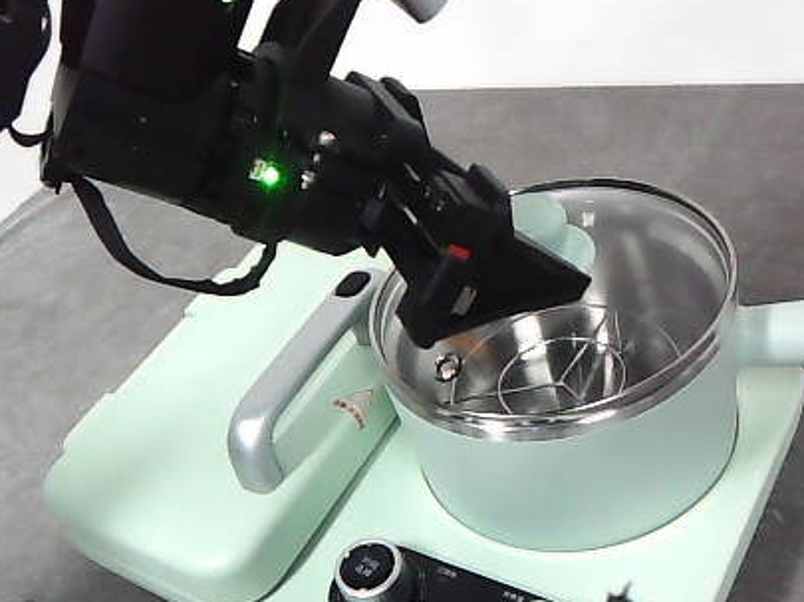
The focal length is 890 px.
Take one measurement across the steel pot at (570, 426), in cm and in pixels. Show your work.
True size ≈ 14.5 cm
Edges: (565, 181), (727, 457)
Size in the image = √((727 - 565)² + (457 - 181)²) = 320 px
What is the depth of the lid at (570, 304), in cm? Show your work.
True size ≈ 15.0 cm
Edges: (386, 366), (731, 251)
Size in the image = √((731 - 386)² + (366 - 251)²) = 364 px
Distance from the camera = focal length × true size / size in the image = 890 × 15.0 / 364 = 36.7 cm
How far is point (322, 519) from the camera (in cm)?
45.8
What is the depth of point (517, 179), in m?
0.71
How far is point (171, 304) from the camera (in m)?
0.75
